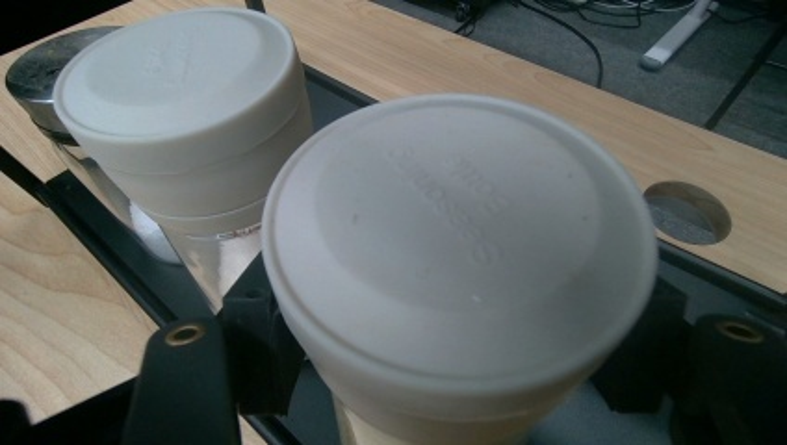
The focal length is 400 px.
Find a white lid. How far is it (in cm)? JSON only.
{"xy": [180, 91], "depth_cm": 8.9}
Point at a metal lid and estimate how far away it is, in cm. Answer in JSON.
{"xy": [38, 71], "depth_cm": 14.1}
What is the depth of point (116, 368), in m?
0.19
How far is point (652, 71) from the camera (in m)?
1.47
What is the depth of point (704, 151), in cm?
26.7
